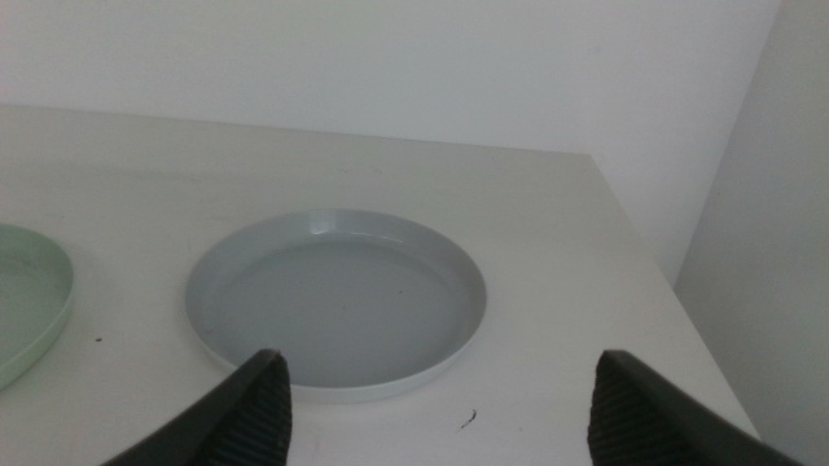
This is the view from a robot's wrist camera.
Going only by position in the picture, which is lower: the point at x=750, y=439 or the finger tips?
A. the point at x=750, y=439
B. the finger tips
A

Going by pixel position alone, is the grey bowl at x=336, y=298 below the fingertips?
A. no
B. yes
A

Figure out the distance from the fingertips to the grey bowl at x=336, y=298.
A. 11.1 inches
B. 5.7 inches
A

